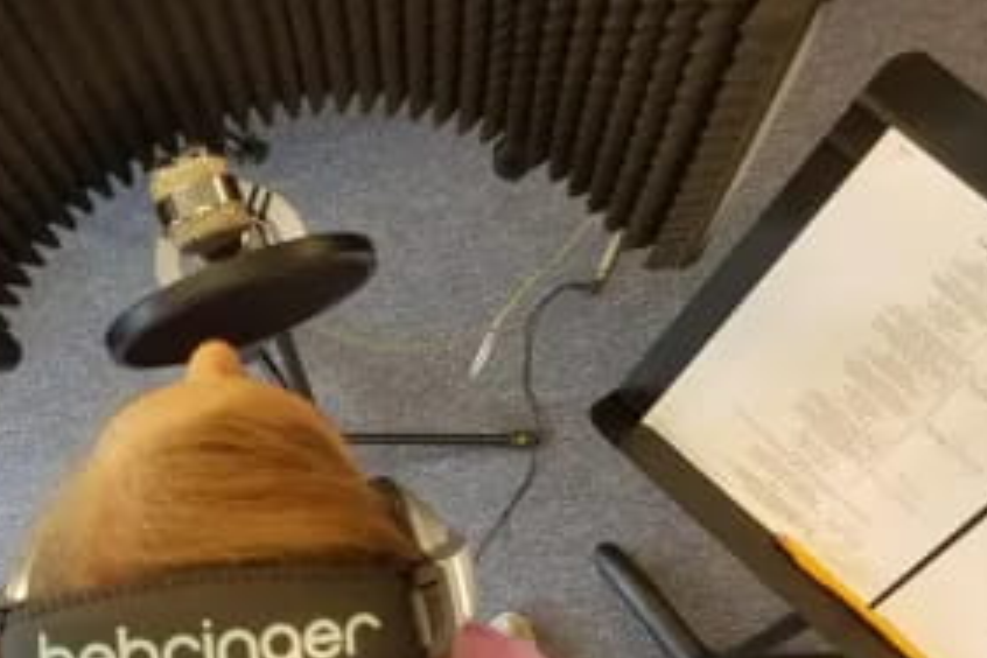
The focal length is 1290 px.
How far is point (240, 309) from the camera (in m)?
0.768
